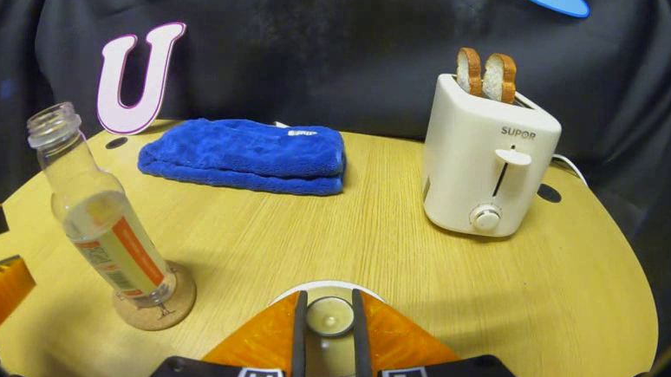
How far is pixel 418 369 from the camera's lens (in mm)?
70

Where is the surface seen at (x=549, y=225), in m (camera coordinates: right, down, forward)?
(0.304, 0.064, 0.309)

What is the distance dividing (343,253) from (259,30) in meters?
0.47

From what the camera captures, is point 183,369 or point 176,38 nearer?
point 183,369

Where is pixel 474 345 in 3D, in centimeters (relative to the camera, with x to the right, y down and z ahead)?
(11.9, 15.3, 18.1)

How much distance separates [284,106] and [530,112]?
17.90 inches

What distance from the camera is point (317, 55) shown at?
0.46 metres

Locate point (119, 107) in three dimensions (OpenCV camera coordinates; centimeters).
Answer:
(-50.9, -21.0, 48.4)

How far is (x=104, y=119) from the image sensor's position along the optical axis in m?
0.49

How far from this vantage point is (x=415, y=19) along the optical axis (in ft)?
1.26

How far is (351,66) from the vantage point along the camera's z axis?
467mm

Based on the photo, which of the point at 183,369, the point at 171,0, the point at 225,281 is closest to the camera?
the point at 183,369

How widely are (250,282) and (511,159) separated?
0.28 m

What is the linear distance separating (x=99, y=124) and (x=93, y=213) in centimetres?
63.9

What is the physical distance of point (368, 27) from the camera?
0.41m

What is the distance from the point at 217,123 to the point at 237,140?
11.4cm

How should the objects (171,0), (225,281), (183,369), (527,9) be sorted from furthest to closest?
(171,0) > (527,9) > (225,281) > (183,369)

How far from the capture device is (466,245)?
29.2 centimetres

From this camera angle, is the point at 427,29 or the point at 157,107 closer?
the point at 427,29

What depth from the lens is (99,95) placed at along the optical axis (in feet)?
1.51

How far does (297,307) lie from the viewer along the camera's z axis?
125 millimetres

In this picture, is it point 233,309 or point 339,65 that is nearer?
point 233,309

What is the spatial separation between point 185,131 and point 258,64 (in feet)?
0.68
